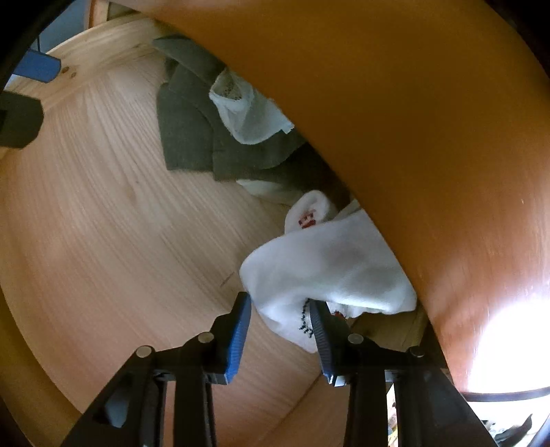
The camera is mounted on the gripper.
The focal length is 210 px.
**Question:** Check the photo: how much farther is the small red motif at x=307, y=219 than the thin white cloth at x=248, y=117?
**Answer:** 2.1 cm

**Question:** Tell me the distance from the viewpoint to the dark green garment at x=193, y=127.
[1] 7.8 cm [2] 17.0 cm [3] 11.5 cm [4] 5.3 cm
**Answer:** 3

**Question:** Along the viewing direction, how far away is the surface at x=174, y=163?
[1] 12.2 cm [2] 18.2 cm
**Answer:** 1

**Question:** Quick one: depth of the surface at x=369, y=262?
[1] 2.5 cm [2] 1.3 cm [3] 5.1 cm [4] 10.1 cm
**Answer:** 4

